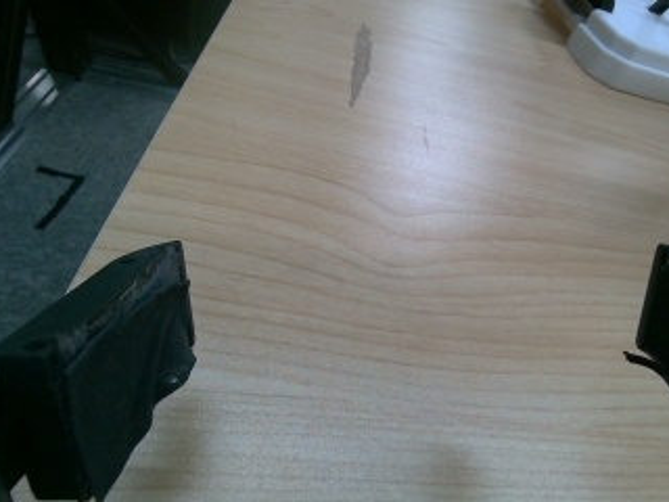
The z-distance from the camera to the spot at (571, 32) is 33.7 centimetres.
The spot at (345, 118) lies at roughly 20.2 centimetres from the camera.
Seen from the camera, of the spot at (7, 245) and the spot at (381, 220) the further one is the spot at (7, 245).
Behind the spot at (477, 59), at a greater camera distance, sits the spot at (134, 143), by 74.5 centimetres.
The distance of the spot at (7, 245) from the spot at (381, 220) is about 85.4 centimetres.
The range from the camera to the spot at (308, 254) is 15.0 centimetres.
